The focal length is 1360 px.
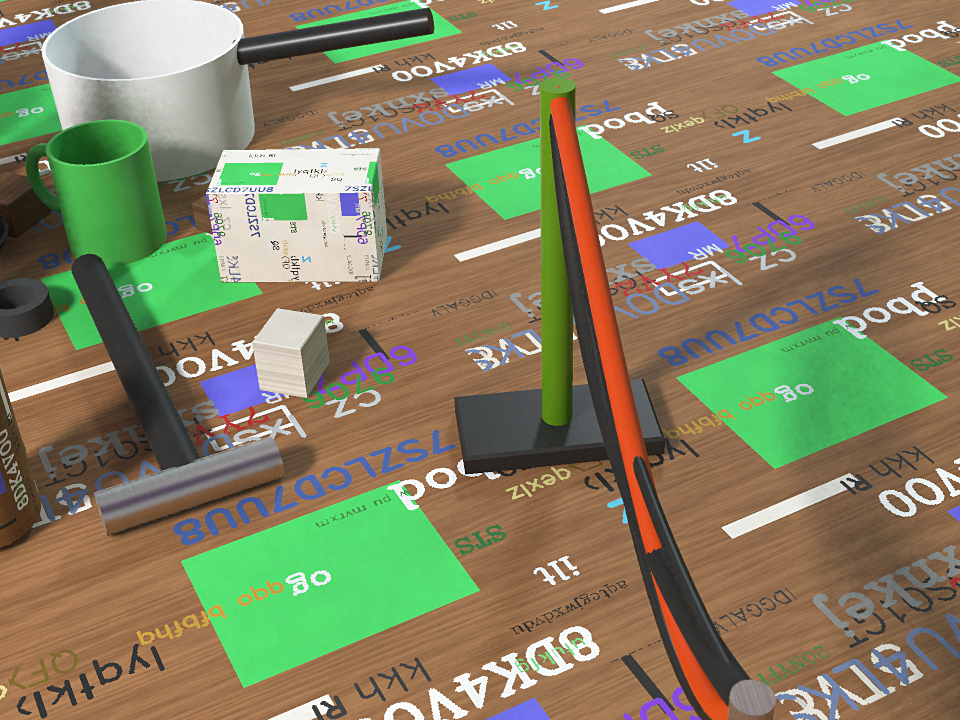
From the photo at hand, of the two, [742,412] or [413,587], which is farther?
[742,412]

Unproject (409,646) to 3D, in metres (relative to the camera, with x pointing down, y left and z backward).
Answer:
(0.154, 0.038, -0.732)

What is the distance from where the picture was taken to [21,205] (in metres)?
1.08

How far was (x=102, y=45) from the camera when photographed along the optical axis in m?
1.23

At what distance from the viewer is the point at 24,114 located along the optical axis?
1.26 m

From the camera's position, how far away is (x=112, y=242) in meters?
1.04

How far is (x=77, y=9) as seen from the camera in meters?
1.47

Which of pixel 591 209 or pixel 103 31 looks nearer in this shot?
pixel 591 209

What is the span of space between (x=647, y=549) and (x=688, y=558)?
0.723 feet

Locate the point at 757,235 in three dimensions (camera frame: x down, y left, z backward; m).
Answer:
(-0.097, -0.215, -1.053)

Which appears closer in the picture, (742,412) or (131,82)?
(742,412)

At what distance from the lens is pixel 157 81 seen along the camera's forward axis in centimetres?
109.9

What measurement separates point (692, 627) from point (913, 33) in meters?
1.01

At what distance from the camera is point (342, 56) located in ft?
4.41

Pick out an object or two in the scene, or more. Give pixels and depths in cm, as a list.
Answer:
- hammer [161,425]: 85.0 cm
- box [298,215]: 98.6 cm

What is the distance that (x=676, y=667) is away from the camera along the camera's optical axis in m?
0.54

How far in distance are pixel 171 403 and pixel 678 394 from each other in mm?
331

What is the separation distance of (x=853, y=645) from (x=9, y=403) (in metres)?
0.49
